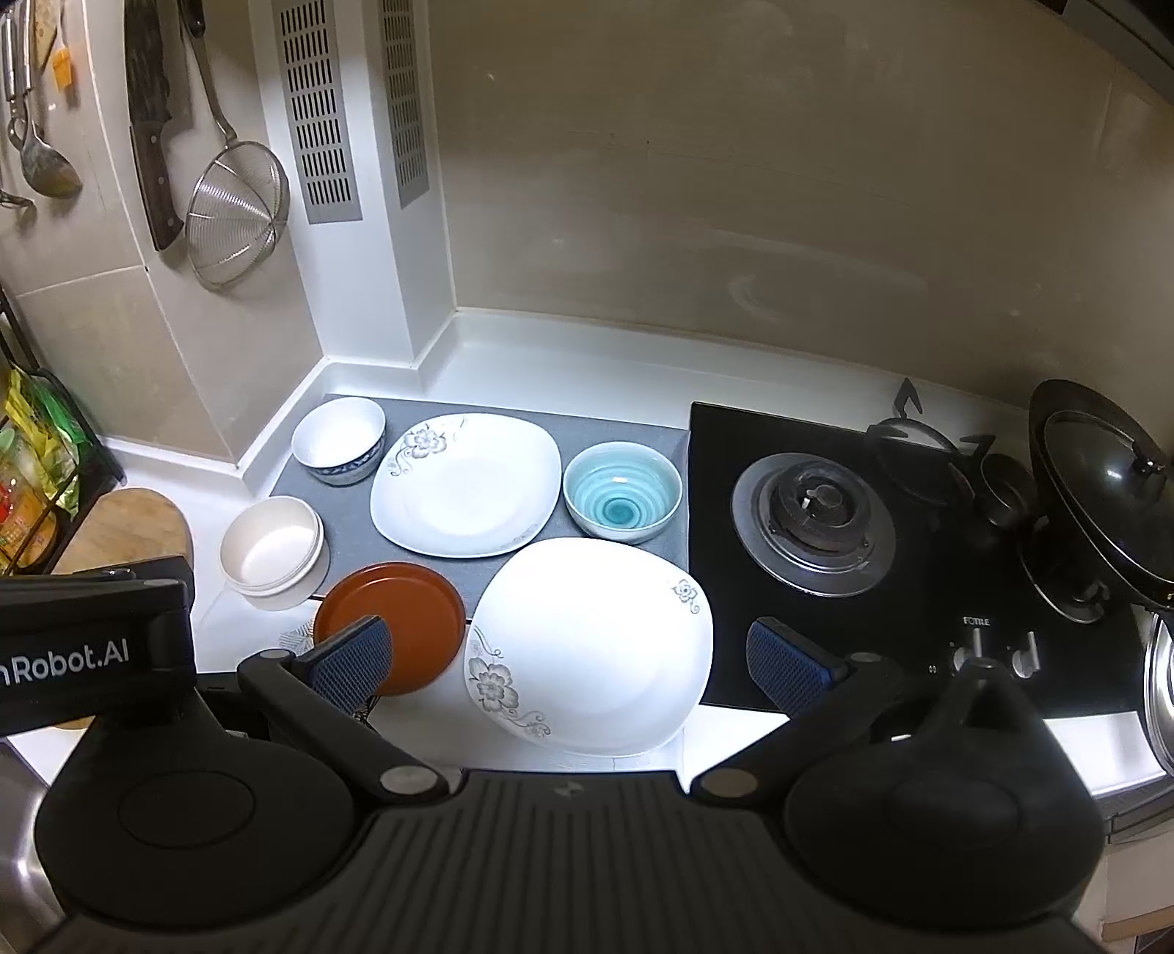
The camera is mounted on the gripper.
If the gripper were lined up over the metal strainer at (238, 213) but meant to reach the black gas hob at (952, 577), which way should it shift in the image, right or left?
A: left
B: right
B: right
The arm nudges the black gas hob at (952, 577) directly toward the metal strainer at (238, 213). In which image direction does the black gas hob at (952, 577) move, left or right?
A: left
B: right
A: left
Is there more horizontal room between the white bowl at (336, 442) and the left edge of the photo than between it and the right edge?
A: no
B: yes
A: no
